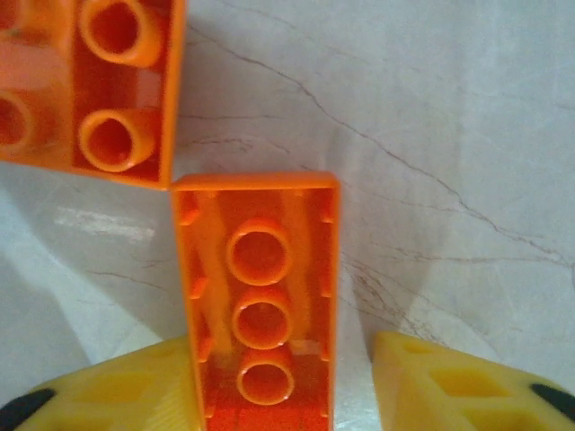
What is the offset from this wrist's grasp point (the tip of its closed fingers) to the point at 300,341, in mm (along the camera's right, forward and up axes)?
(2, -13, 7)

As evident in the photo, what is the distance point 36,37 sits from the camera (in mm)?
51

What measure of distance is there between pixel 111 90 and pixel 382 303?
0.075m

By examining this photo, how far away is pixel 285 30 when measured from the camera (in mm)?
69

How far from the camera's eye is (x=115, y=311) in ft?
0.294

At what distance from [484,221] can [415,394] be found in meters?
0.042

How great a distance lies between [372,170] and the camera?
0.078 m

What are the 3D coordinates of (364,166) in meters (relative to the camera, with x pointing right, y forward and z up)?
(0.018, 0.077, 0.011)

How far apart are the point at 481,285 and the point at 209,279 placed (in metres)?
0.065

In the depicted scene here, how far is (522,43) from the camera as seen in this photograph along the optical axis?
0.069 m

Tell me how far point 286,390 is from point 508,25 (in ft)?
0.288

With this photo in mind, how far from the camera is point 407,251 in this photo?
0.275 ft

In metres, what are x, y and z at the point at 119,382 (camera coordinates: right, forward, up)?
(-0.033, 0.071, -0.034)

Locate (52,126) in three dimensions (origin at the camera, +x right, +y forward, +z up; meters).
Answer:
(-0.037, 0.056, 0.014)

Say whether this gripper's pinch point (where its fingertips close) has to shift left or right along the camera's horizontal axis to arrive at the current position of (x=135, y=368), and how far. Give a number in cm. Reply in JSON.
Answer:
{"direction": "left", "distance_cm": 3.2}

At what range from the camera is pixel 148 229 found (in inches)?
3.25

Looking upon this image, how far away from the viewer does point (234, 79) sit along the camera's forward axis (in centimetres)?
7.2

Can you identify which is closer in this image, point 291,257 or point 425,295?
point 291,257

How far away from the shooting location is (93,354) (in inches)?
3.70

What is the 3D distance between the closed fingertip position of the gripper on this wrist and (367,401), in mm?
28

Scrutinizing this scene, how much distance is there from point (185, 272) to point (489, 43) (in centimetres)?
7.5

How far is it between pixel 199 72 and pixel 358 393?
0.298 feet
